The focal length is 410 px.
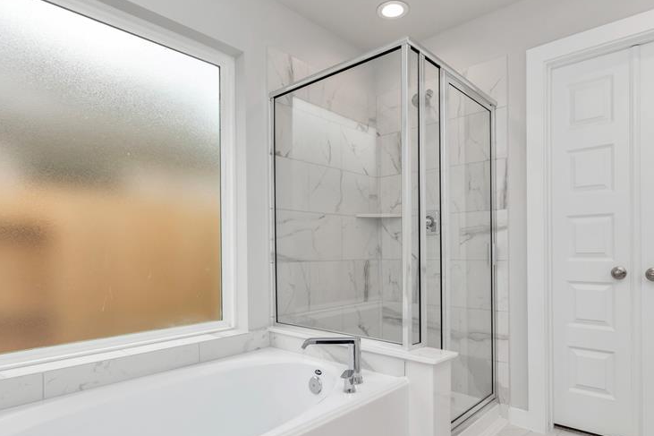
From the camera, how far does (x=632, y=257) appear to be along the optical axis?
207 centimetres

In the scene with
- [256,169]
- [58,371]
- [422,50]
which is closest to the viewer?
[58,371]

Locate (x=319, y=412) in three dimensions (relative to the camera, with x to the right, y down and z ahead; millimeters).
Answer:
(-23, 642, 1311)

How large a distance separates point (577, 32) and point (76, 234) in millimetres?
2689

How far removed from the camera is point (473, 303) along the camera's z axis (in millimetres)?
2248

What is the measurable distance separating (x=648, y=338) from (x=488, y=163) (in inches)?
48.7

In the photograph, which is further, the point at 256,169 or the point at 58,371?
the point at 256,169

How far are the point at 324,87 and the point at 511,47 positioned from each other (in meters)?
1.17

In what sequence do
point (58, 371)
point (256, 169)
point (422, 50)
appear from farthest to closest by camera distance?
point (256, 169)
point (422, 50)
point (58, 371)

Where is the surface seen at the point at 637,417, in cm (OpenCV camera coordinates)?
(160, 103, 199)

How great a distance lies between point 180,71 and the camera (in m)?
2.20

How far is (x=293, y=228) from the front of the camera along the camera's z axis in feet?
7.75

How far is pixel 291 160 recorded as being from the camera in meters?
2.39

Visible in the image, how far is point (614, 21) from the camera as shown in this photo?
2161mm

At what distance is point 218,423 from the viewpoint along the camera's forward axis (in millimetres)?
1773

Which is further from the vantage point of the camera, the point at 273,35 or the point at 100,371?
the point at 273,35

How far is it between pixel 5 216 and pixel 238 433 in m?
1.28

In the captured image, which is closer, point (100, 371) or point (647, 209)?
point (100, 371)

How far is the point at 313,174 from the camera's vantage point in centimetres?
238

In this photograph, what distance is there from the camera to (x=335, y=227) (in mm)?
2343

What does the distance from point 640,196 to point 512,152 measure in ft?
2.25

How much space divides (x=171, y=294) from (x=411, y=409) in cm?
126

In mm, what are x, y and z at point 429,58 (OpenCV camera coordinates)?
(484, -736, 1978)
